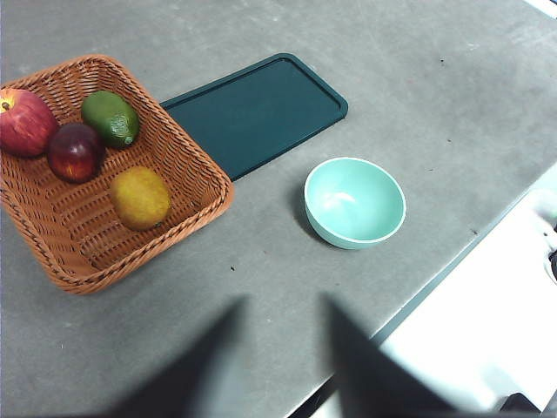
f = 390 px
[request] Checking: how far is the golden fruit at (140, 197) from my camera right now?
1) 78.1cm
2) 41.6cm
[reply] 2)
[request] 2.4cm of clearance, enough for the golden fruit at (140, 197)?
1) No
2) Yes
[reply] 1)
